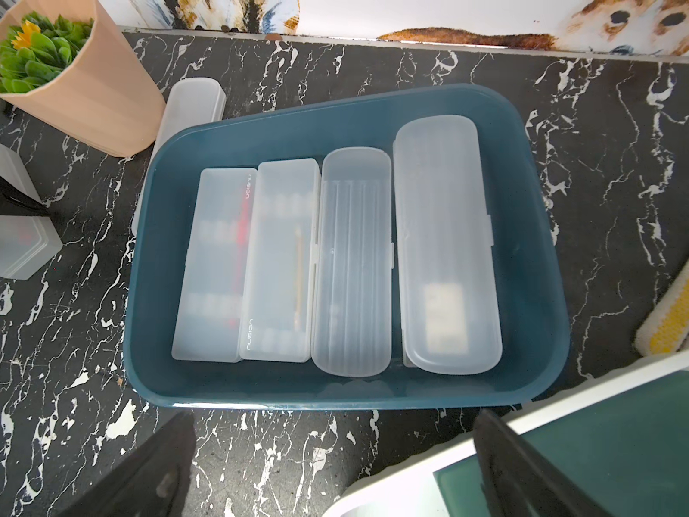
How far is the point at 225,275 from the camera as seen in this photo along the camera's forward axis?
29.1 cm

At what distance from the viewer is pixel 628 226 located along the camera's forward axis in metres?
0.28

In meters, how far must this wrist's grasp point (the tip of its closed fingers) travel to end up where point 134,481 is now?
0.06

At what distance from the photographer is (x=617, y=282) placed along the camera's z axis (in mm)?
273

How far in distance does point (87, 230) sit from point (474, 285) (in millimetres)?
459

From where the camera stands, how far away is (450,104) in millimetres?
274

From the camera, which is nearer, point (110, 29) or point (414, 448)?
point (414, 448)

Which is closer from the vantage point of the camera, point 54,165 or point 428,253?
point 428,253

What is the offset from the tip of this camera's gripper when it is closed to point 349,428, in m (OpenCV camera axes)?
(0.006, 0.096, 0.174)

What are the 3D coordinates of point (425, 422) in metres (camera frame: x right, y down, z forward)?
(0.073, 0.138, 0.263)

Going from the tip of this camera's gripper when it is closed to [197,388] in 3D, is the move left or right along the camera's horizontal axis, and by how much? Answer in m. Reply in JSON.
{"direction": "left", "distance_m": 0.126}

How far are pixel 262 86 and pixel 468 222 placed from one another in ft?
1.02

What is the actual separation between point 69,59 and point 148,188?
0.14 metres

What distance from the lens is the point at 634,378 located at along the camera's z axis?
0.19 m

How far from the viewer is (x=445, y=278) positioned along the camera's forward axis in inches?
9.62

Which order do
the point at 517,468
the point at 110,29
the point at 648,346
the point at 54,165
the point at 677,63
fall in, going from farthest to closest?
the point at 54,165 → the point at 677,63 → the point at 110,29 → the point at 648,346 → the point at 517,468

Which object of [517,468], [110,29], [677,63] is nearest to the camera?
[517,468]

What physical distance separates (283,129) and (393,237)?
150 mm

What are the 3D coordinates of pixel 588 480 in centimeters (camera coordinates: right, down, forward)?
(15.7, 13.3, 19.0)

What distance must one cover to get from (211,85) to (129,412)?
0.38m

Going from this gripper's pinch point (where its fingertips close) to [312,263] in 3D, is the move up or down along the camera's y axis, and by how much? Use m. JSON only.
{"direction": "up", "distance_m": 0.047}

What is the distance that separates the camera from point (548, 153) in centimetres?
31.1

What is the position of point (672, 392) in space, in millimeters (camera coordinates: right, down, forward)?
(214, 81, 196)

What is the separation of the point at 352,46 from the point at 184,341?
38.6 centimetres

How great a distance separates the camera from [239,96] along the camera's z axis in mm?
384

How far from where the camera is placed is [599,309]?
269mm

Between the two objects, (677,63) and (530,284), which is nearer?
(530,284)
